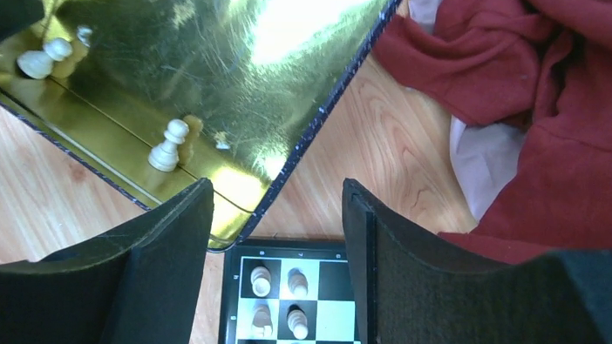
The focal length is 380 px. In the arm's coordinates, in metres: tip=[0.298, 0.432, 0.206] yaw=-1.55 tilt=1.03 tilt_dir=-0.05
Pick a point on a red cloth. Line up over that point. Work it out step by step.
Red cloth: at (546, 44)
Where the gripper would land: (262, 192)
Offset right in the image ≈ 0.199 m
Offset up in the image ≈ 0.103 m
Image right, in the arm's axes = (cos(yaw), sin(yaw)) = (cos(-1.55), sin(-1.55)) = (0.021, -1.000)
Image up, in the arm's axes = (-sin(yaw), cos(yaw)) = (1.000, 0.021)
Move = offset right × image right + offset up × image up = 0.199 × (0.021, -1.000) + 0.103 × (1.000, 0.021) = (0.107, -0.197) m
Goal = tip + move = (0.298, 0.432) + (0.107, -0.197) = (0.405, 0.235) m
Length of the move = √(0.107² + (-0.197)²) = 0.224 m
Lined up before the move (within 0.02 m)? 0.224 ≥ 0.02, so no
